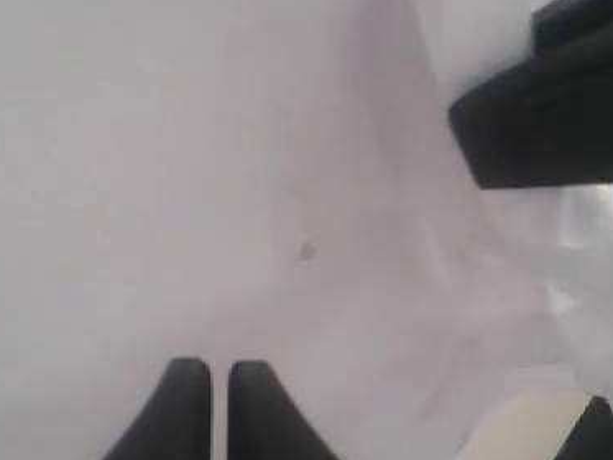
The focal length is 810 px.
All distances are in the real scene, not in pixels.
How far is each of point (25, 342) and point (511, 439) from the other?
198 mm

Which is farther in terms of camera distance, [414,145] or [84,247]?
[414,145]

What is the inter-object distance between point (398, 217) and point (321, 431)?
6.3 centimetres

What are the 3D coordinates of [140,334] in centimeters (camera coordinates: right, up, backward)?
(-3.6, -2.3, -17.5)

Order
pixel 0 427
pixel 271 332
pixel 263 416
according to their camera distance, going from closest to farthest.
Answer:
1. pixel 263 416
2. pixel 0 427
3. pixel 271 332

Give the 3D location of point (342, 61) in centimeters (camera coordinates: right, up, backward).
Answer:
(0.9, 4.3, -21.0)

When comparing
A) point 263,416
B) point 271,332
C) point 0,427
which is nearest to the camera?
point 263,416

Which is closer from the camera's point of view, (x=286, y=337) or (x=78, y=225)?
(x=78, y=225)

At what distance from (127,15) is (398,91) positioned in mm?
86

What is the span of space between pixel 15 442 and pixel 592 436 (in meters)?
0.257

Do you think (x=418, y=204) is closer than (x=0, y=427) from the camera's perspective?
No

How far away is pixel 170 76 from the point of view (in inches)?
6.86

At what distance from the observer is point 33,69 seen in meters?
0.153

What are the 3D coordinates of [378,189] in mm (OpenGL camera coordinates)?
(20, 11, -224)

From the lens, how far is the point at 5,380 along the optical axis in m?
0.154

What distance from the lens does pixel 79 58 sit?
0.523 feet

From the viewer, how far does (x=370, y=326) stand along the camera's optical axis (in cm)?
22.8

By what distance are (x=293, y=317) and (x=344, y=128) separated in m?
0.051

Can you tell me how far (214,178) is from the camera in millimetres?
185

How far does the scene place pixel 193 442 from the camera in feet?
0.291

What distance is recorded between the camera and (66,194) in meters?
0.160

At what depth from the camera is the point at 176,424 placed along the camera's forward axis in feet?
0.301

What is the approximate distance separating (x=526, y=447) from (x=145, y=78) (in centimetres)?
21.0
